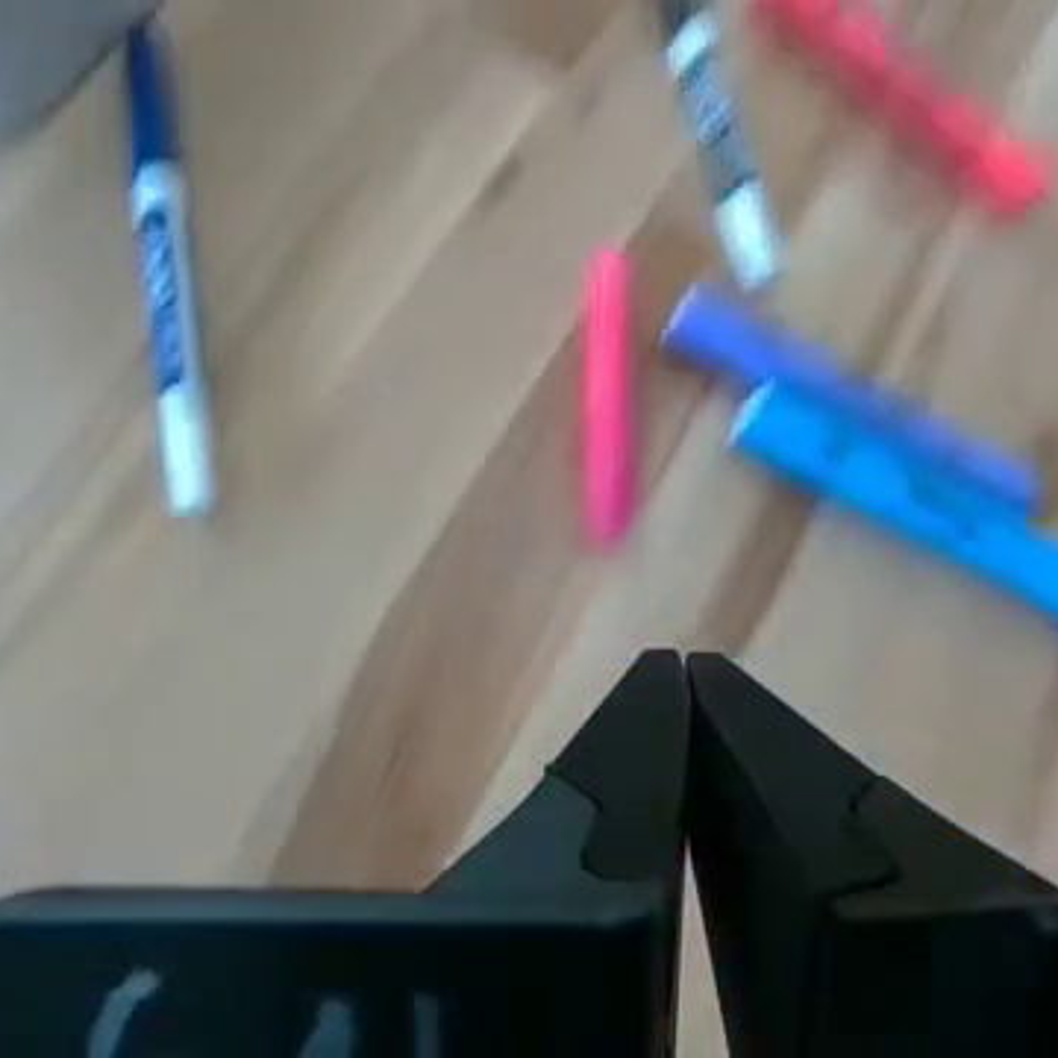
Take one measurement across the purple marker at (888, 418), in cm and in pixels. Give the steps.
Real size ≈ 12.0 cm
Opposite edges: (675, 311), (1037, 493)
Apparent size = √((1037 - 675)² + (493 - 311)²) = 405 px
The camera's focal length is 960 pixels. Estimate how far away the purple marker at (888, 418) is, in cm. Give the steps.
Distance = focal length · real size / apparent size = 960 · 12.0 / 405 = 28.4 cm
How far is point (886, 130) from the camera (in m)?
0.325
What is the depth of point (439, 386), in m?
0.257
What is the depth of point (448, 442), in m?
0.253
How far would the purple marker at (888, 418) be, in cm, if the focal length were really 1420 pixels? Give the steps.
Distance = focal length · real size / apparent size = 1420 · 12.0 / 405 = 42.1 cm
